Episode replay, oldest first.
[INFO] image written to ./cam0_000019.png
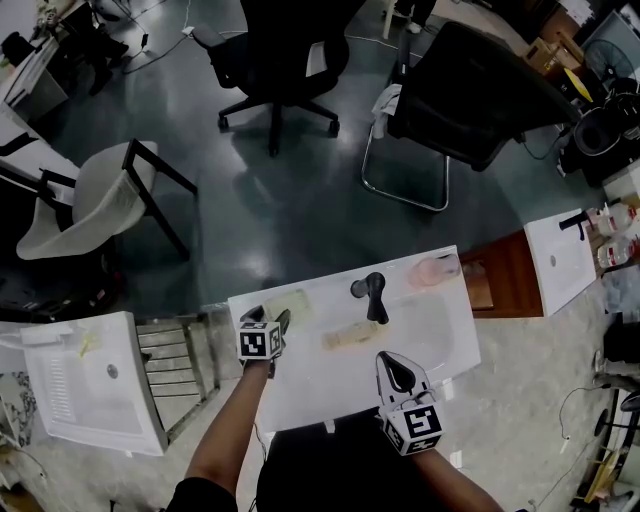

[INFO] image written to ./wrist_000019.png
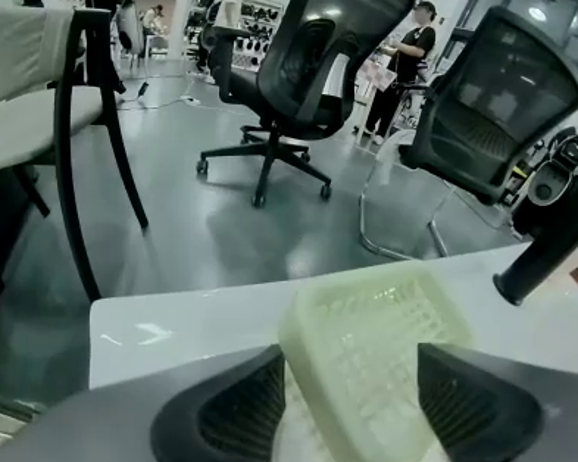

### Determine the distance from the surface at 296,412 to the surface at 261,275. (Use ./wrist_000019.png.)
64.5 cm.

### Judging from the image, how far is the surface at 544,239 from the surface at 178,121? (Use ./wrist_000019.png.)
197.1 cm.

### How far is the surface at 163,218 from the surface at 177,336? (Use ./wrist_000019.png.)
85.3 cm.

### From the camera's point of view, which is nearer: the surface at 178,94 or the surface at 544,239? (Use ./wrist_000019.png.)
The surface at 544,239.

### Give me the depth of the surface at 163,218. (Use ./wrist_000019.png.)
84.7 cm.

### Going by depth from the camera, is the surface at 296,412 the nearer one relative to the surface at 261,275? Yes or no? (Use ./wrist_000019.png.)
Yes.

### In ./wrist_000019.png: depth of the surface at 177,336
11.0 cm.

